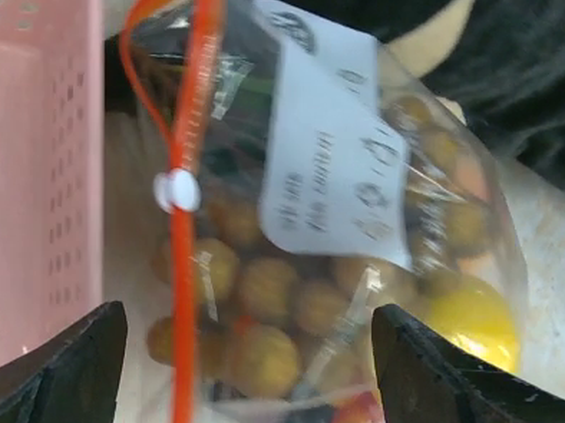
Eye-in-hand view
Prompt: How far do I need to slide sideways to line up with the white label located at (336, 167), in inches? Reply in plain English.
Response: The side-to-side move that centers the gripper on the white label located at (336, 167) is 1.3in right.

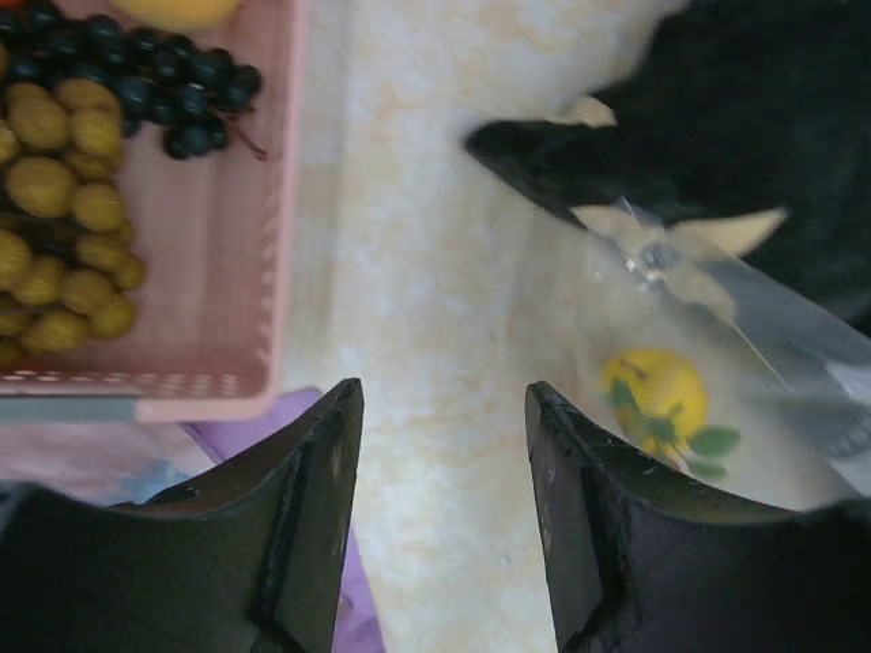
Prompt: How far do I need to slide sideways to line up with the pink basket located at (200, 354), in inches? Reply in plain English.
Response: The side-to-side move that centers the gripper on the pink basket located at (200, 354) is 6.0in left.

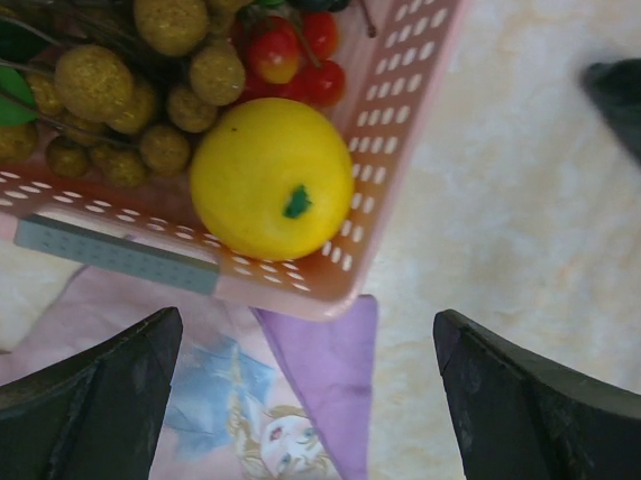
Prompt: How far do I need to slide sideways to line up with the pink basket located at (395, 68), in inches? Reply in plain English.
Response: The side-to-side move that centers the gripper on the pink basket located at (395, 68) is 1.7in right.

